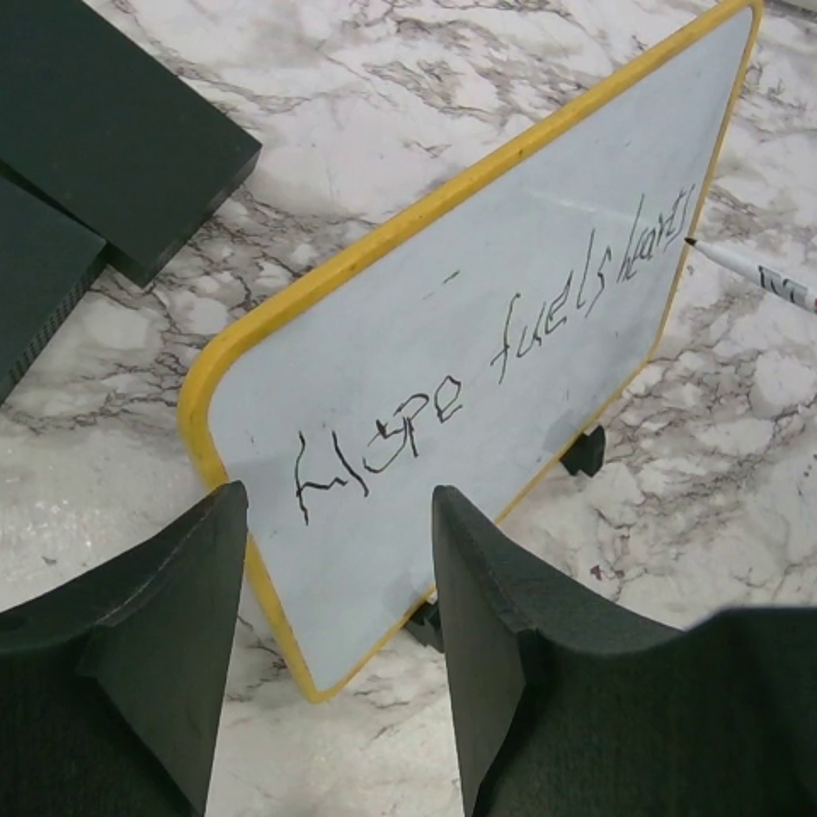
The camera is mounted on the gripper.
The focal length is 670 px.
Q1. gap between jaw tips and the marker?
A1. around 275 millimetres

